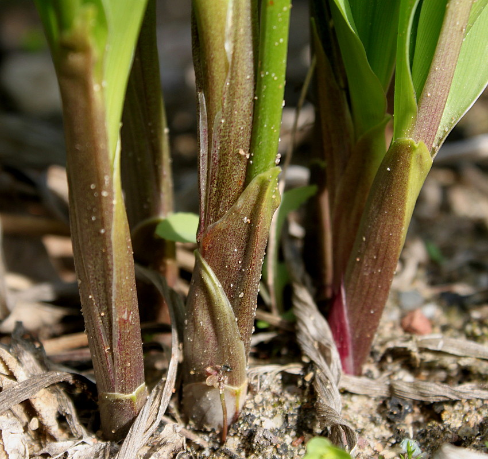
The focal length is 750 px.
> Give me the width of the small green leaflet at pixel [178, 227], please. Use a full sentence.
From the image, the width of the small green leaflet at pixel [178, 227] is estimated at 0.007 m.
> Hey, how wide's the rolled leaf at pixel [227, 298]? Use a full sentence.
To grasp the rolled leaf at pixel [227, 298], the gripper must open about 0.014 m.
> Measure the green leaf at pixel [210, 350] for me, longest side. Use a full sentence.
The actual length of the green leaf at pixel [210, 350] is close to 0.039 m.
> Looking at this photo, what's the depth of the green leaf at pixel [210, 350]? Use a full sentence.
The range from the camera to the green leaf at pixel [210, 350] is 0.168 m.
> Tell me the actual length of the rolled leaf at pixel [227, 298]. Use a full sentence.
The length of the rolled leaf at pixel [227, 298] is about 0.056 m.
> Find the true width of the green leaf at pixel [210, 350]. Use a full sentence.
The true width of the green leaf at pixel [210, 350] is 0.013 m.
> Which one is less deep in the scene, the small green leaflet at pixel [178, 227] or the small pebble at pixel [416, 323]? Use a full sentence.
Of the small green leaflet at pixel [178, 227] and the small pebble at pixel [416, 323], nearest the camera position is the small green leaflet.
